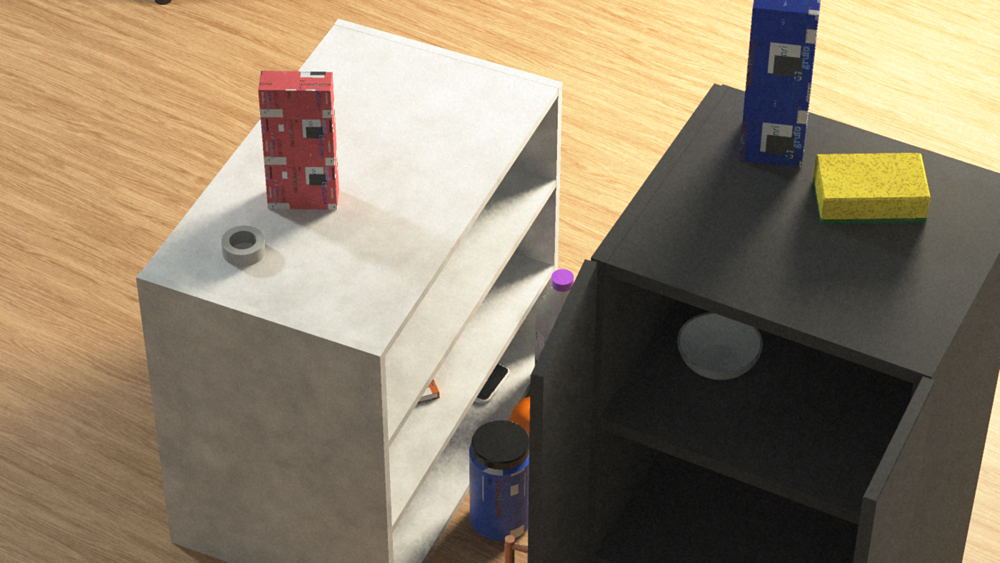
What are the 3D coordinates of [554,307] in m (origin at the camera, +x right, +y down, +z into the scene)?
(0.072, 0.034, 3.440)

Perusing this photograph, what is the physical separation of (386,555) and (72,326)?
0.71m

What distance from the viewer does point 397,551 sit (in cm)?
334.6

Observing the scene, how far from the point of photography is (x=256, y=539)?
3289 mm

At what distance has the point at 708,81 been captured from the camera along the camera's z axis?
404.3 centimetres

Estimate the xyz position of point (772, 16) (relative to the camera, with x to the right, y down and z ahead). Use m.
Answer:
(0.280, -0.272, 2.676)

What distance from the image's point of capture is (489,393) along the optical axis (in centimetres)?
353.6

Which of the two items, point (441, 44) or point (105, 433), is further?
point (441, 44)

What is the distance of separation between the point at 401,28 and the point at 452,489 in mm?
988

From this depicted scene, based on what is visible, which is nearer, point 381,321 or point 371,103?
point 381,321

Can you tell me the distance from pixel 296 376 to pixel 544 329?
1.698 ft

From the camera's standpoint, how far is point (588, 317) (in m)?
2.73

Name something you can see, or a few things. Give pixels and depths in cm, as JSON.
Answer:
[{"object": "sponge", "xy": [871, 188], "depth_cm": 273.2}, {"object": "box", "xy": [299, 139], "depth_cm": 304.8}]

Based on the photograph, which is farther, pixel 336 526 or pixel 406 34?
pixel 406 34

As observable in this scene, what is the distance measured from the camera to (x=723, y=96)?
9.502 ft

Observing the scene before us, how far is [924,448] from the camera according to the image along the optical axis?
2688 millimetres

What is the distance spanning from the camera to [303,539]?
10.645ft

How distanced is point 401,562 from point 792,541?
21.76 inches
